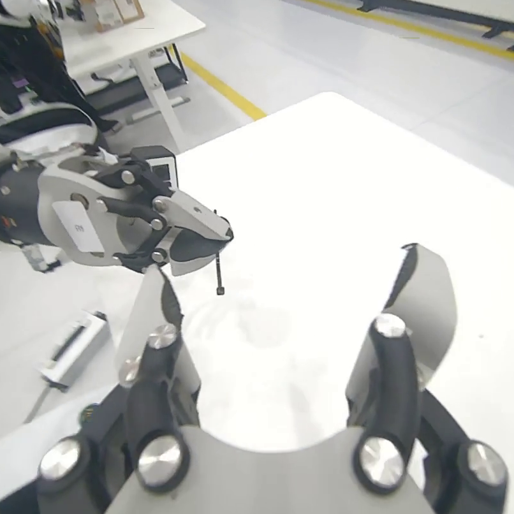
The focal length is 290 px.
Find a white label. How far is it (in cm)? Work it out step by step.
Position in the image: (74, 217)
Edges: (65, 201), (94, 252)
Span in pixels = √((94 − 65)² + (252 − 201)²) = 59 px
Actual span ≈ 3.8 cm
Distance from the camera = focal length × actual span / span in pixels = 290 × 3.8 / 59 = 18.7 cm
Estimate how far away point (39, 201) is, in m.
0.18
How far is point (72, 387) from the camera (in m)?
1.02
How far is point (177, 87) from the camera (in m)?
2.15
